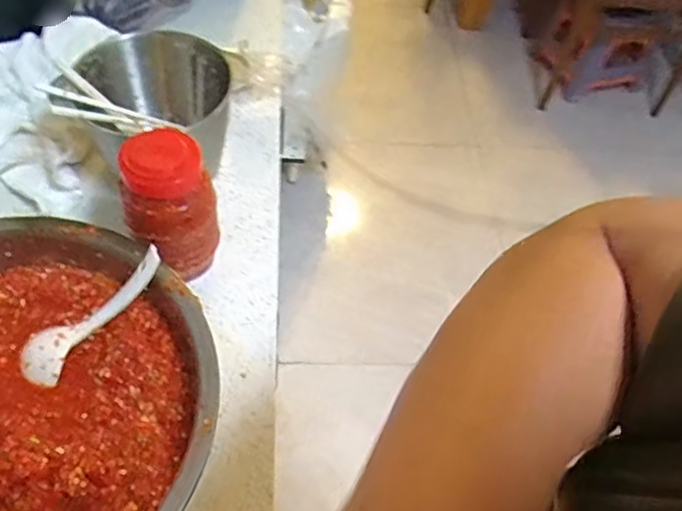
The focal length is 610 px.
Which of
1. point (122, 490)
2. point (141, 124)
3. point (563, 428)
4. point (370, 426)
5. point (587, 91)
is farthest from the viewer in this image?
point (587, 91)

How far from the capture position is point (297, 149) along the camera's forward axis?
1.73 meters

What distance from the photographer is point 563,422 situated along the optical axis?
0.848ft

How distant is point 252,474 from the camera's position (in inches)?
21.93

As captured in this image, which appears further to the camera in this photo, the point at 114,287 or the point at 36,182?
the point at 36,182

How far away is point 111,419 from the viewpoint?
51.0 cm

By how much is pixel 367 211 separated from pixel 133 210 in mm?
1365

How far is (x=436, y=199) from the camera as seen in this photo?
6.454ft

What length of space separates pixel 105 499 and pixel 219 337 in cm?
21.6

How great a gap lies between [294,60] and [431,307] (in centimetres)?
71.2

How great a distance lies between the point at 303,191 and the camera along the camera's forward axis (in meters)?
1.82

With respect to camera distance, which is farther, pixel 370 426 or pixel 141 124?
pixel 370 426

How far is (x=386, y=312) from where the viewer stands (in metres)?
1.58

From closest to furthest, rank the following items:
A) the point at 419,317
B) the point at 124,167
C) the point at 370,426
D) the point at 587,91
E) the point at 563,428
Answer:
the point at 563,428, the point at 124,167, the point at 370,426, the point at 419,317, the point at 587,91

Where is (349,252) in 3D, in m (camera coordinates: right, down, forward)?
(0.022, -0.009, 1.678)

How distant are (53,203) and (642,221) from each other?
0.66m

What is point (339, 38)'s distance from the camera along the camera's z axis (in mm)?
1483

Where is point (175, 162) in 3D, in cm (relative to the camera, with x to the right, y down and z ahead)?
(-15.6, -8.8, 56.5)

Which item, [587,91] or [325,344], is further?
[587,91]

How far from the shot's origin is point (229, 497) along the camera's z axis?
54.0cm

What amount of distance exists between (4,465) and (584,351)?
17.69 inches

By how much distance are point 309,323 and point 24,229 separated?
1.01 metres

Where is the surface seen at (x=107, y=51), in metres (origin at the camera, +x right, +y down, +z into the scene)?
(-0.273, -0.237, 0.700)
